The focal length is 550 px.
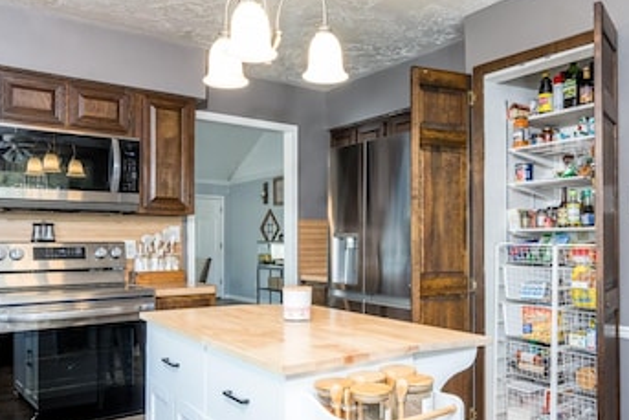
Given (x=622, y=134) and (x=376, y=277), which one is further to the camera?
(x=376, y=277)

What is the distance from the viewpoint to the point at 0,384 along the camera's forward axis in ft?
9.50

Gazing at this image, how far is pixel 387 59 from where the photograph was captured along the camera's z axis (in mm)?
4308

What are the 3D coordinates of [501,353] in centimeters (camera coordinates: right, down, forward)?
(112, 85, 316)

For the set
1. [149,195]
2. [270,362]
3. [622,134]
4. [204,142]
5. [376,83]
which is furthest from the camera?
[204,142]

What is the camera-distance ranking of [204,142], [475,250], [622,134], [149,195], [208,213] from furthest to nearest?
[208,213] > [204,142] > [149,195] > [475,250] > [622,134]

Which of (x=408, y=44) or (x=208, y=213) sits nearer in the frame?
(x=408, y=44)

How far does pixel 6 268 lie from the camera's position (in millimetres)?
3360

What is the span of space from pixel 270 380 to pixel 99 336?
2155 millimetres

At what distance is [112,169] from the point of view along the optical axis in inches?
141

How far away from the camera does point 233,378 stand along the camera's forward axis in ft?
4.96

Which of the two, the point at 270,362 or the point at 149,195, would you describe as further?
the point at 149,195

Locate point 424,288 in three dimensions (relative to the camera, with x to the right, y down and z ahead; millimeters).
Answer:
(623, 445, 3026)

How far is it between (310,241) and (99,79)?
215 centimetres

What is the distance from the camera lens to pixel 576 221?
281cm

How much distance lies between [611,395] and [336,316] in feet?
4.24

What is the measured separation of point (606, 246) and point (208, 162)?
6486 millimetres

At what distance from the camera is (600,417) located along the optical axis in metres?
2.20

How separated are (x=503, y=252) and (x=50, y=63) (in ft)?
9.69

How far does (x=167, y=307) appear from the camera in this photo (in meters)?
3.45

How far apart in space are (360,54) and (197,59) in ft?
3.88

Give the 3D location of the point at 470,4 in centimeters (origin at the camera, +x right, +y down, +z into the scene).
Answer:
(92, -120, 322)

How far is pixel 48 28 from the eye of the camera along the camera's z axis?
11.6 ft
